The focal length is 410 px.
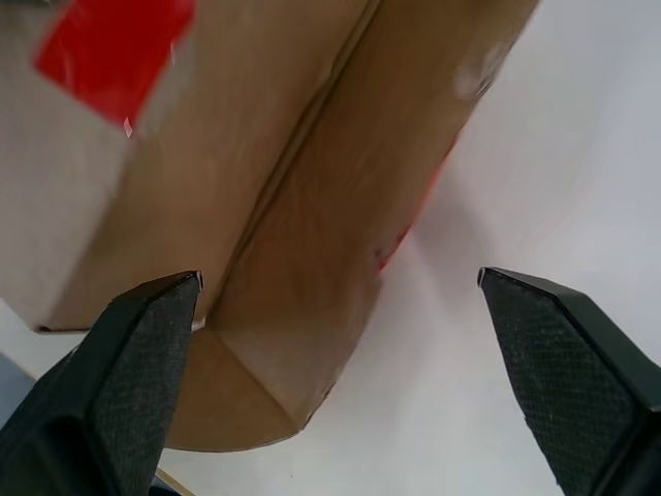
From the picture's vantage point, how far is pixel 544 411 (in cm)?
7.6

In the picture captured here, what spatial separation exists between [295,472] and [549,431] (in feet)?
0.278

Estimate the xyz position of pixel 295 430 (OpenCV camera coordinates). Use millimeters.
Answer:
(-9, 56, 124)

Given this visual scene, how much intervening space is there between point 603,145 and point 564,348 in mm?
78

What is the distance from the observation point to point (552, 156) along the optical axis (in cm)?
12.0

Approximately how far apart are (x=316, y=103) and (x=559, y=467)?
110 millimetres

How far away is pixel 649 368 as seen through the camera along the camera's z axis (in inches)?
2.41

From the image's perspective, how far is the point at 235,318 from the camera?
0.134m

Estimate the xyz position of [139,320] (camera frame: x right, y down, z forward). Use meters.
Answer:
(-0.032, 0.013, 0.070)

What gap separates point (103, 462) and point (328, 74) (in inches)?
4.45

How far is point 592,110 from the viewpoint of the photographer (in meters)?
0.118

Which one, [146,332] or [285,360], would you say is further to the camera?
[285,360]

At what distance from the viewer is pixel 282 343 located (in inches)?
5.00

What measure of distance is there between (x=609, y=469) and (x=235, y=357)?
0.101m

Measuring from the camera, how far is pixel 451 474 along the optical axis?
4.60 inches

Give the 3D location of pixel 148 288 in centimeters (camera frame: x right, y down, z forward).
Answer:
(-3.6, 0.9, 8.3)

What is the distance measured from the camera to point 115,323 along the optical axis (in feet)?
0.225

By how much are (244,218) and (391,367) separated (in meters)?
0.066

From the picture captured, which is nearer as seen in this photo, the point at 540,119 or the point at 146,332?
the point at 146,332

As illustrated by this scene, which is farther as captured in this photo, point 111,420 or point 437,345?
point 437,345

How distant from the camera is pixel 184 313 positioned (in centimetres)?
9.0
